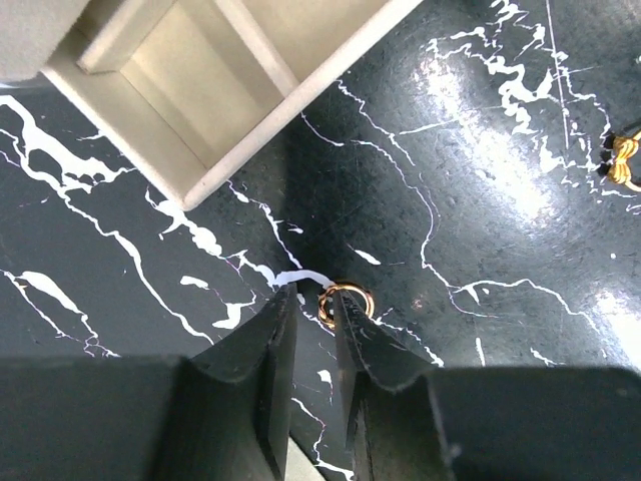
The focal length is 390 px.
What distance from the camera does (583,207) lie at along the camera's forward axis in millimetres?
130

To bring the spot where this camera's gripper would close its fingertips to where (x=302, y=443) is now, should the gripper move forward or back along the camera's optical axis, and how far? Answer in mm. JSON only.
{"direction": "forward", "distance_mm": 37}

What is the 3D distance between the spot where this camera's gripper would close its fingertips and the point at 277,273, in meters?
0.02

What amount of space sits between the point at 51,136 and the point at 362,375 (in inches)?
5.40

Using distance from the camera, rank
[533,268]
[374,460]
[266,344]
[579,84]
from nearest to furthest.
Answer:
[374,460] < [266,344] < [579,84] < [533,268]

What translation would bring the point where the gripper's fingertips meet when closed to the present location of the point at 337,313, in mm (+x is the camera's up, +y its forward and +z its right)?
(-6, -5, 7)

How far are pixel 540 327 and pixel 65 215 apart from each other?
0.19 meters

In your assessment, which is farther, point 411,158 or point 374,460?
point 411,158

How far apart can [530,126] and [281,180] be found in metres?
0.08

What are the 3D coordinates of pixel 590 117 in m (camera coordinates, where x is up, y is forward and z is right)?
(0.039, 0.119, 0.083)

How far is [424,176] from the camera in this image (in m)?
0.13

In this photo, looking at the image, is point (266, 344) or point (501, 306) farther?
point (501, 306)

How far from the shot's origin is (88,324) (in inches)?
6.63

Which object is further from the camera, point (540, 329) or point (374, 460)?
point (540, 329)

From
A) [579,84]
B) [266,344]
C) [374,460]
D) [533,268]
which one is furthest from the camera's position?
[533,268]

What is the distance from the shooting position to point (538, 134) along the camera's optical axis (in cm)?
12.2

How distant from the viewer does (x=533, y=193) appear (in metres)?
0.13

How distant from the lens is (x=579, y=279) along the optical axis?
0.462ft

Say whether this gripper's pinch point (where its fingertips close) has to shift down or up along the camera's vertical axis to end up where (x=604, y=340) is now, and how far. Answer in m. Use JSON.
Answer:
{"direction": "down", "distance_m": 0.018}

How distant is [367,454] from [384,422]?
0.02m

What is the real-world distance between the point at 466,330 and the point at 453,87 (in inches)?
3.56

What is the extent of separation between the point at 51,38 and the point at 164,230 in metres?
0.07

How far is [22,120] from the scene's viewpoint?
0.442ft

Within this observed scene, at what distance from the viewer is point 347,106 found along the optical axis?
0.12 m

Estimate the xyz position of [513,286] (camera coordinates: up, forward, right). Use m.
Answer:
(-0.016, 0.144, 0.071)

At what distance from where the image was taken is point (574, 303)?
145 mm

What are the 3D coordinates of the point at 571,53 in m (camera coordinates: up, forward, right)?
(0.056, 0.113, 0.073)
